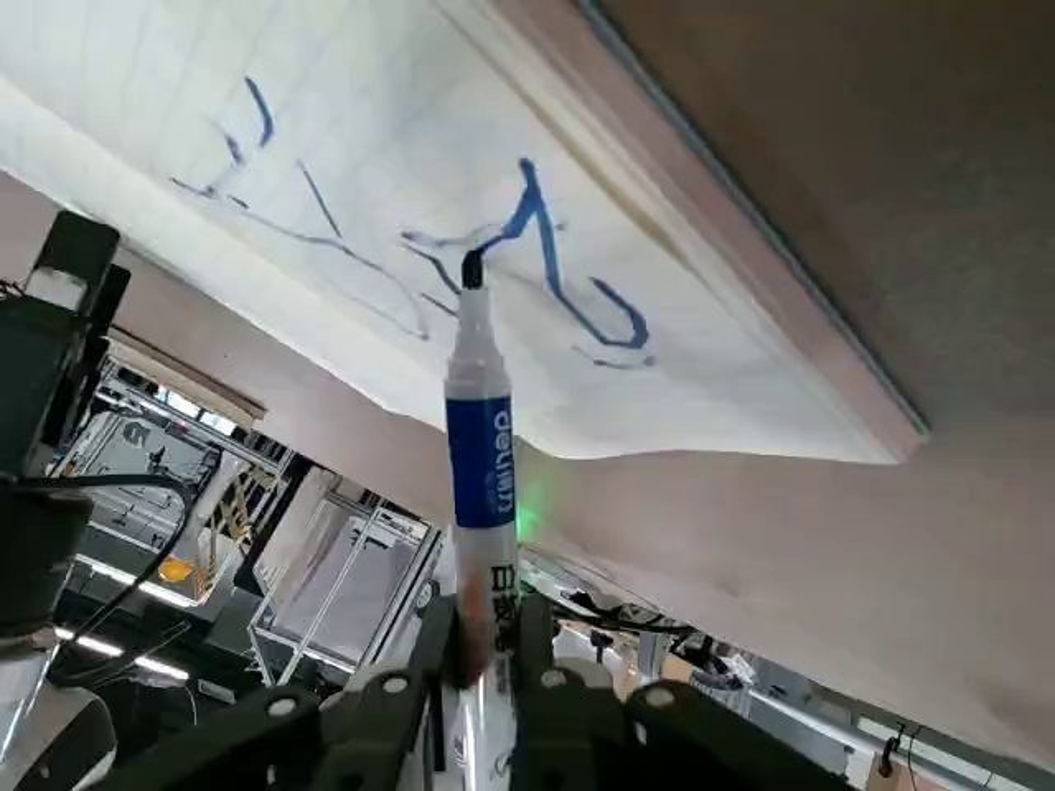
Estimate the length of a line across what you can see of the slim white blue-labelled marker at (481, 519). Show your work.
True size ≈ 1.2 cm
Edges: (455, 521), (514, 518)
Size in pixels = √((514 − 455)² + (521 − 518)²) = 59 px
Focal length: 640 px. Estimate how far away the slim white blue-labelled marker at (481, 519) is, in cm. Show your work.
Distance = focal length × true size / size in pixels = 640 × 1.2 / 59 = 13.0 cm
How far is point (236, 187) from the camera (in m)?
0.153
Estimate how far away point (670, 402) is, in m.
0.155
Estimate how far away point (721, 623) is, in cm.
62.1
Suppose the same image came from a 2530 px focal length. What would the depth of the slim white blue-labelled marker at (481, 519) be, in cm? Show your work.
Distance = focal length × true size / size in pixels = 2530 × 1.2 / 59 = 51.5 cm
